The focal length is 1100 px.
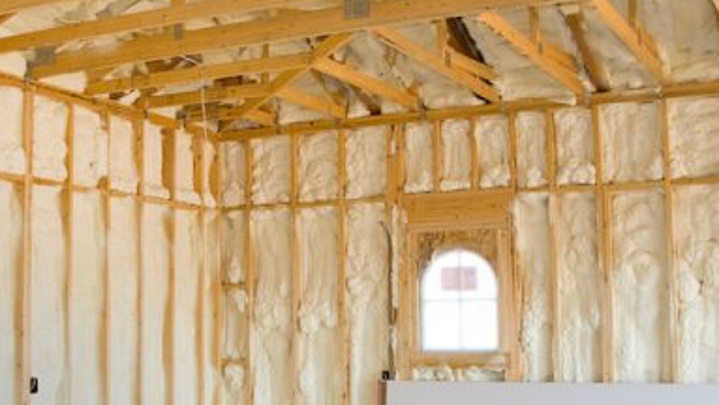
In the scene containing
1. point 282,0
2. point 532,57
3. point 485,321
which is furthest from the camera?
point 485,321

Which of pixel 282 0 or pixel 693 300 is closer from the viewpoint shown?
pixel 282 0

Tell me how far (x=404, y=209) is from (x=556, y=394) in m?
1.90

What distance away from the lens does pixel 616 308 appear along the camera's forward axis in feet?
26.9

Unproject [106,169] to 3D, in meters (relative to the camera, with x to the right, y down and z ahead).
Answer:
(-1.91, -0.25, 8.21)

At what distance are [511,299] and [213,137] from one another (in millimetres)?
3002

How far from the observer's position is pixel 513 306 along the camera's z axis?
8480mm

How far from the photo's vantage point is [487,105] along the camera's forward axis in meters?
8.68

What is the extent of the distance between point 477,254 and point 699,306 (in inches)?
65.4

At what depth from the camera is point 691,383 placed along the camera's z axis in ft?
25.9

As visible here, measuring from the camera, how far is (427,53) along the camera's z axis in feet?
23.5

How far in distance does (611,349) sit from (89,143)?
4.10 metres

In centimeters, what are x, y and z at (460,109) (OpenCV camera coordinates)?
(78, -72, 876)

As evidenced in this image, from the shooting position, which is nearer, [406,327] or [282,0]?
[282,0]

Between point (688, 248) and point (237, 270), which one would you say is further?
point (237, 270)

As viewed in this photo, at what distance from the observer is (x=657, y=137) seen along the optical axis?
820 cm

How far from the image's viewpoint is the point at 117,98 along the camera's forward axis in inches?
331

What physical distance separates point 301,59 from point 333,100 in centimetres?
169

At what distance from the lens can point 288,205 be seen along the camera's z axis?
368 inches

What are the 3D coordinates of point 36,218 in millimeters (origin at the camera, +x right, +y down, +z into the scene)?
(-2235, 109, 7490)

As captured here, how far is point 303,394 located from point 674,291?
9.97 ft

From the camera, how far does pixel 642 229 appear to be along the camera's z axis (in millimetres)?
8201

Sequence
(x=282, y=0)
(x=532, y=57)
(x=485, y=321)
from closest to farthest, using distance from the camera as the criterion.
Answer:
(x=282, y=0) < (x=532, y=57) < (x=485, y=321)
